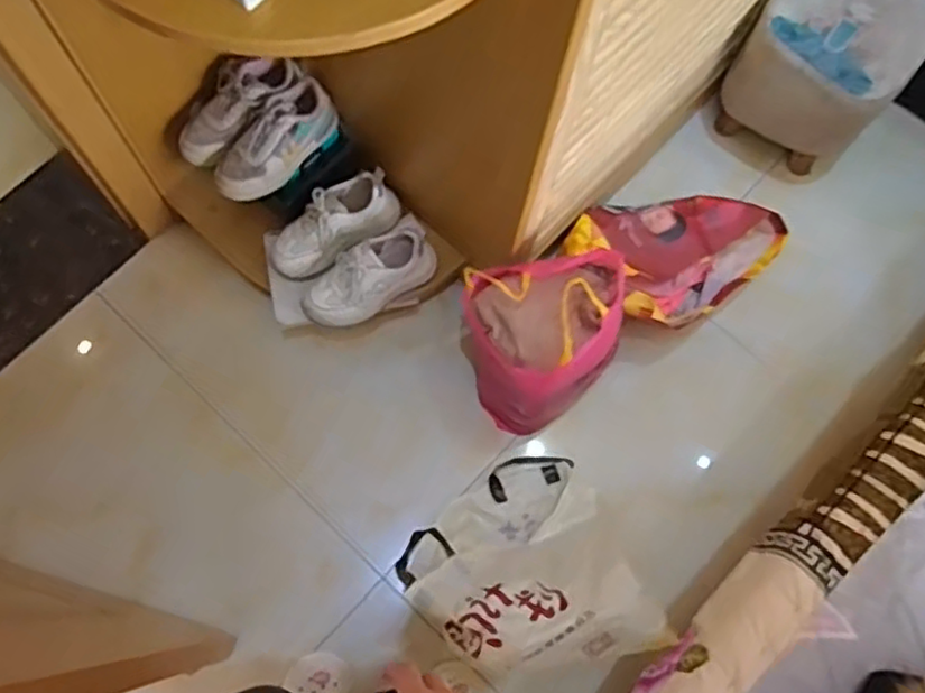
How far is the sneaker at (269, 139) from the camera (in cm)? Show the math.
Opposite edges: (222, 195), (328, 94)
True size across the view ≈ 24.2 cm
Size in the image = √((328 − 222)² + (195 − 94)²) = 146 px
Focal length ≈ 740 px
Distance = focal length × true size ÷ size in the image = 740 × 24.2 ÷ 146 = 122.7 cm
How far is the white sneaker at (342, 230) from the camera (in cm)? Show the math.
Opposite edges: (270, 262), (389, 187)
True size across the view ≈ 24.2 cm
Size in the image = √((389 − 270)² + (262 − 187)²) = 141 px
Distance = focal length × true size ÷ size in the image = 740 × 24.2 ÷ 141 = 127.0 cm
